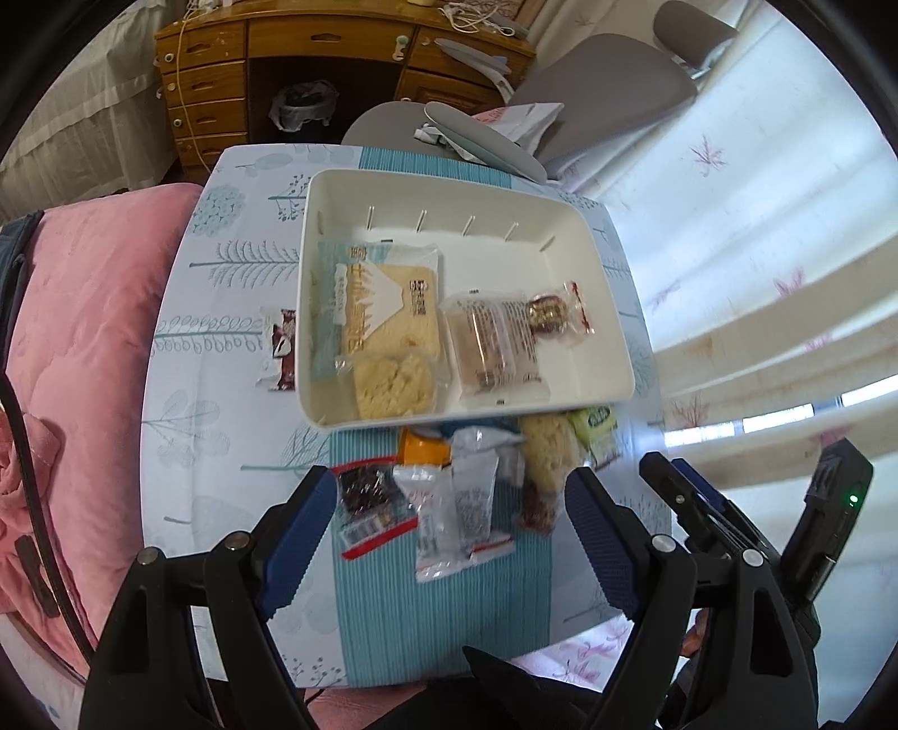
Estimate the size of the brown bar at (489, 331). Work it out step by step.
True size: about 9.8 cm
Edge pixels: (483, 293), (499, 388)
Size in pixels = sqrt((499 - 483)^2 + (388 - 293)^2) = 96 px
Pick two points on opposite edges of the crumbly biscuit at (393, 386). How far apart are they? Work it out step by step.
True size: about 6.9 cm
Edge pixels: (355, 391), (434, 381)
Size in pixels = sqrt((434 - 355)^2 + (391 - 381)^2) = 80 px
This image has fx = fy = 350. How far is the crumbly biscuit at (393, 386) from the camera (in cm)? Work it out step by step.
Distance from the camera = focal length * true size / size in pixels = 350 * 6.9 / 80 = 30.2 cm
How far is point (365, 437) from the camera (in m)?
0.31
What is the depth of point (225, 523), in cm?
24.7
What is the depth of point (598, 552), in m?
0.08
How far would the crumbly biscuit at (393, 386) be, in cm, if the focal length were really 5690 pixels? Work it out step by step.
Distance from the camera = focal length * true size / size in pixels = 5690 * 6.9 / 80 = 490.8 cm
